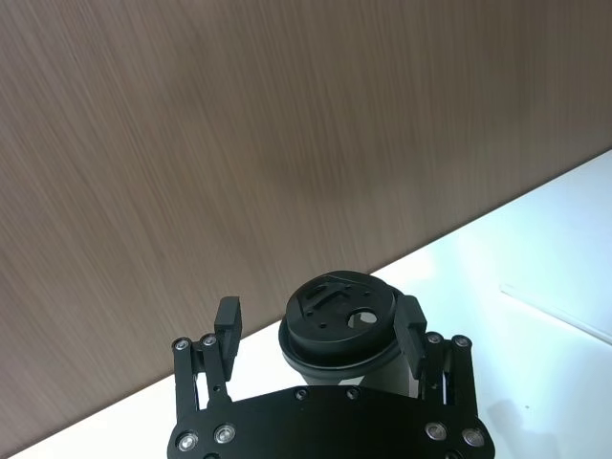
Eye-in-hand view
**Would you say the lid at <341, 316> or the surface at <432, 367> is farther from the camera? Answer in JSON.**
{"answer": "lid at <341, 316>"}

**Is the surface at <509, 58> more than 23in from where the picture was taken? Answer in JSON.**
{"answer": false}

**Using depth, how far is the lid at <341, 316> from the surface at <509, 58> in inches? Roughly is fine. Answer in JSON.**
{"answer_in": 17}

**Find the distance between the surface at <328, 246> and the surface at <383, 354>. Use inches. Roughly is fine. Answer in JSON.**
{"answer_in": 9}

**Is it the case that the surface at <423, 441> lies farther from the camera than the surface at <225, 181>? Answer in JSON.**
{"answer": false}

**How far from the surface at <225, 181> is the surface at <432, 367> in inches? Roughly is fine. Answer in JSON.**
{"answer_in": 11}

